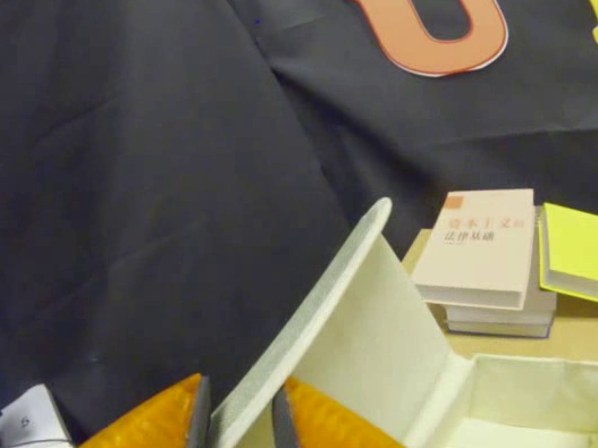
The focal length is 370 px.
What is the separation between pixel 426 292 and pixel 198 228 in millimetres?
520

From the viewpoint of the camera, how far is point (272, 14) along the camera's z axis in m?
0.812

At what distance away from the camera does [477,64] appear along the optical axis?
0.622m

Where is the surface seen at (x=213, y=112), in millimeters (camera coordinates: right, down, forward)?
(-192, -300, 804)

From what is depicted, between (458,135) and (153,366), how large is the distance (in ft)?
3.033

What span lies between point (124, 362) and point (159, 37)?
2.892ft

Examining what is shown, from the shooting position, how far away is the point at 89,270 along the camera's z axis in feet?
2.179

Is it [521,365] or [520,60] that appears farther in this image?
[520,60]

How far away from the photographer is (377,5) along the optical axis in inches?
26.18

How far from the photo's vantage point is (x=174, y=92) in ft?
2.447

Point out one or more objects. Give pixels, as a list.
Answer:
- cream fabric storage box (530, 423)

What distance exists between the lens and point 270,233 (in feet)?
2.968

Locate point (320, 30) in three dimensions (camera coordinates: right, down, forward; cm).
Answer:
(7.1, -54.3, 77.8)

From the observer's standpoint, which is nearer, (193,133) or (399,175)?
(193,133)

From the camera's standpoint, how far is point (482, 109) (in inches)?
26.40

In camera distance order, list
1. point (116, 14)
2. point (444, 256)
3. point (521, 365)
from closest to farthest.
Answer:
point (521, 365) < point (444, 256) < point (116, 14)

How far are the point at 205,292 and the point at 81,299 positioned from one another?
11.37 inches

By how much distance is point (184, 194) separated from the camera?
77.7 centimetres
